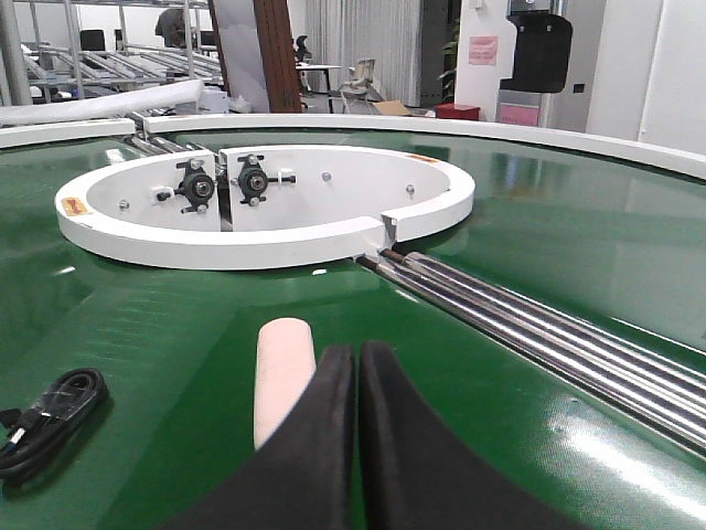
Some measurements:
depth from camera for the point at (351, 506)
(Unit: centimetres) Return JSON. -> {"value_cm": 31.5}
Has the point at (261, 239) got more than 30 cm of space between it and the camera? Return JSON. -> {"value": true}
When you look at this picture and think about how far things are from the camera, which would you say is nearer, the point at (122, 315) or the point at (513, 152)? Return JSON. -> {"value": "point at (122, 315)"}
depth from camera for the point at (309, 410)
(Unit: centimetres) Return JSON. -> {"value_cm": 8.9}
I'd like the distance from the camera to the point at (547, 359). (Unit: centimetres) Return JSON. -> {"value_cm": 46.4}
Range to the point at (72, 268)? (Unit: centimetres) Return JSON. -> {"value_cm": 63.1}
